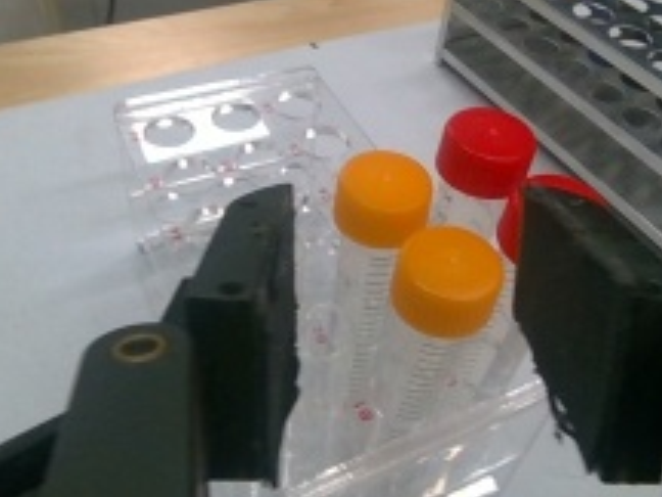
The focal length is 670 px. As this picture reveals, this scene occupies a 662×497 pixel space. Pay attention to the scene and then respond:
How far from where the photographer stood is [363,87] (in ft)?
1.241

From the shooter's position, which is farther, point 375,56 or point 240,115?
point 375,56

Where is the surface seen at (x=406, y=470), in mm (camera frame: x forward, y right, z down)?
(159, 18, 53)

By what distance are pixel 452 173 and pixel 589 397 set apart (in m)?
0.075

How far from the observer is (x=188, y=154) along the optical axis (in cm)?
22.0

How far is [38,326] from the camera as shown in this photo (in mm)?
252

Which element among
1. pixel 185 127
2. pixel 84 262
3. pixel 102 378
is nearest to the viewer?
pixel 102 378

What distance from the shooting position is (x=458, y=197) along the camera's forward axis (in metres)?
0.149

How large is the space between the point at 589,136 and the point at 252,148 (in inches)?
6.99

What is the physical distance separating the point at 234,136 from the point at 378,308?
10.0 cm

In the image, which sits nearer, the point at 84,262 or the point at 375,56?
the point at 84,262

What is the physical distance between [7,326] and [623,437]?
9.20 inches

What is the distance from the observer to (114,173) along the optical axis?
0.314 meters

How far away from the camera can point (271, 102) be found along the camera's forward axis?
242 millimetres

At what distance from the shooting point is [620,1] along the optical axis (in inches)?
12.44

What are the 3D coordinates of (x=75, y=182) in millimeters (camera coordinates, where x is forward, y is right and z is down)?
(307, -119, -31)

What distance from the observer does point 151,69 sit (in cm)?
41.1

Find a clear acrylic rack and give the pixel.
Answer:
(209,145)
